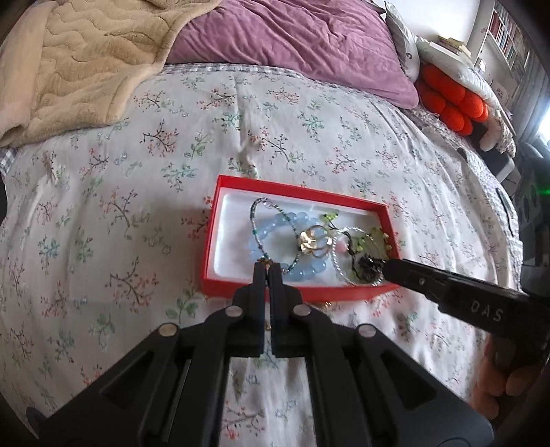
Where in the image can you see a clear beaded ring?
(339, 265)

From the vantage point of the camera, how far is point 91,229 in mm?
181

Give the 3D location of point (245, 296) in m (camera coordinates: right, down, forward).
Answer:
(-0.009, 0.036, 0.091)

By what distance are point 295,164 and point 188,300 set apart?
0.217 m

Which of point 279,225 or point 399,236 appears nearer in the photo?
point 279,225

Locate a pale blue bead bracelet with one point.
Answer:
(303, 220)

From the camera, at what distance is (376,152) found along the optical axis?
33.9cm

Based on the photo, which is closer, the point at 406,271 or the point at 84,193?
the point at 406,271

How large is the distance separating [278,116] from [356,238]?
213 millimetres

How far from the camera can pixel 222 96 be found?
289mm

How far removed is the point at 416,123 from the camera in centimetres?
51.9

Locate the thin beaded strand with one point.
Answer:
[256, 220]

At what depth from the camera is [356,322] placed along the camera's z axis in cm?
18.5

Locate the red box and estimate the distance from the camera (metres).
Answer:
[211,237], 0.161 metres

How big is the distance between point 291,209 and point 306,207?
16 millimetres

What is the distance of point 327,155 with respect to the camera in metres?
0.304

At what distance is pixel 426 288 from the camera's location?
103 millimetres

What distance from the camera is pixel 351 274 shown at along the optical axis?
0.588 feet

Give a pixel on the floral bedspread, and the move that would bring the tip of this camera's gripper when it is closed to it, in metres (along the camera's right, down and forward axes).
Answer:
[103, 206], offset (-0.192, -0.047, 0.066)

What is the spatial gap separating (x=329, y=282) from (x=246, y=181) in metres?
0.113

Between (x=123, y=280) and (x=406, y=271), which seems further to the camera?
(x=123, y=280)

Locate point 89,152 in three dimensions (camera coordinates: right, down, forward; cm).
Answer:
(-26.8, -9.8, 22.8)
